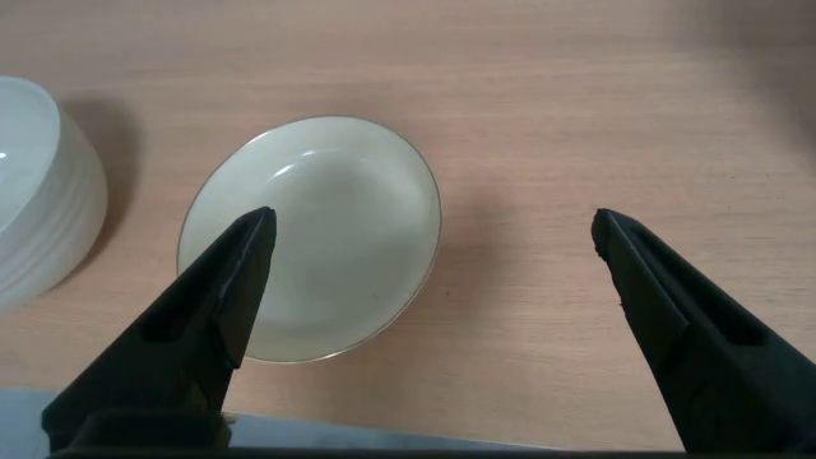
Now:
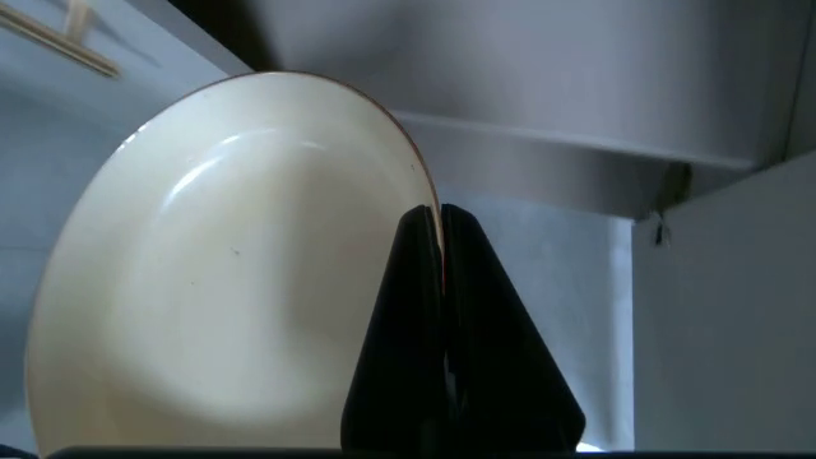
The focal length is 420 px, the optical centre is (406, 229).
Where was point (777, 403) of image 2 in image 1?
out of view
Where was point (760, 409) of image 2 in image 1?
out of view
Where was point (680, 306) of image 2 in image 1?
out of view
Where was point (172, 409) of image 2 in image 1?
out of view
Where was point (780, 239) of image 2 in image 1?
out of view
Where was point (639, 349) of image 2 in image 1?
out of view
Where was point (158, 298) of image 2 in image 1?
out of view
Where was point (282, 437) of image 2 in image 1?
out of view
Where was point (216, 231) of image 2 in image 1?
out of view
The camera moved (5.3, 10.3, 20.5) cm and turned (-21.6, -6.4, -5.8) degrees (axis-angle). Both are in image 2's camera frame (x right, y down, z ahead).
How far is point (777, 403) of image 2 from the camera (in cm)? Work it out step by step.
In image 1: out of view, so can't triangulate
Depth by eye ≈ 24.7 cm
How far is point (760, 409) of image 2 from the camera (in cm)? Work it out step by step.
In image 1: out of view, so can't triangulate
Depth by eye ≈ 26.3 cm
